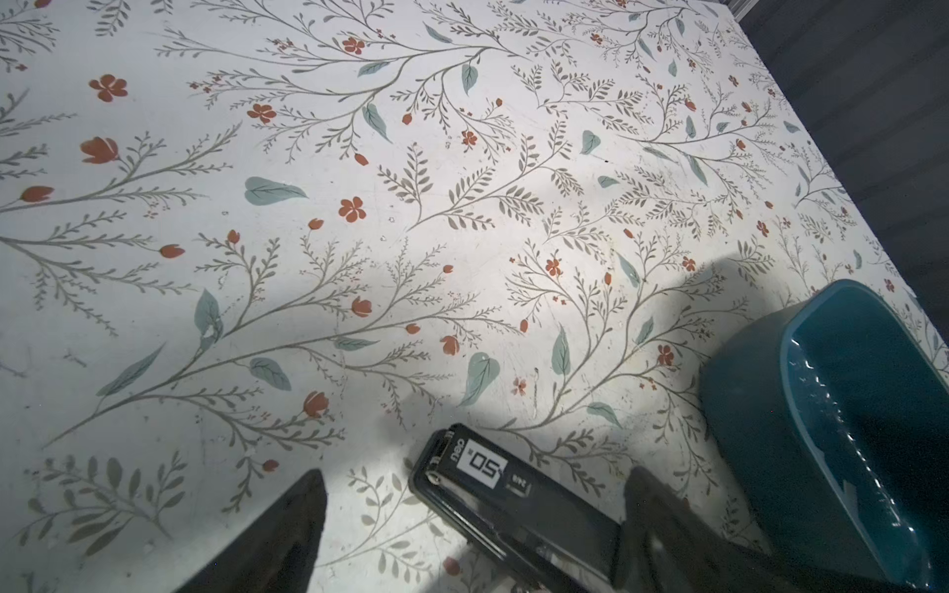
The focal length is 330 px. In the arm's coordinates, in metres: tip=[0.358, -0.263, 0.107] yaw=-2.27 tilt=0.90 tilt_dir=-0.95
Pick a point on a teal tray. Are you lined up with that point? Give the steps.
Teal tray: pixel (744, 411)
Where the gripper would land if it went straight down: (430, 472)
Error right in the picture ≈ 0.198 m
Error up in the picture ≈ 0.028 m
Picture right, in the arm's axes = (cos(yaw), sin(yaw)) = (cos(-2.27), sin(-2.27)) = (-0.644, -0.765)
Picture up, in the arm's axes = (-sin(yaw), cos(yaw)) = (0.765, -0.644)
Move = error right × picture right + error up × picture up = 0.198 × (-0.644, -0.765) + 0.028 × (0.765, -0.644) = (-0.106, -0.170) m
Goal = tip + move = (0.358, -0.263) + (-0.106, -0.170) = (0.252, -0.433) m
Length of the move = √((-0.106)² + (-0.170)²) = 0.200 m
Lined up (within 0.02 m)? 0.200 ≥ 0.02, so no
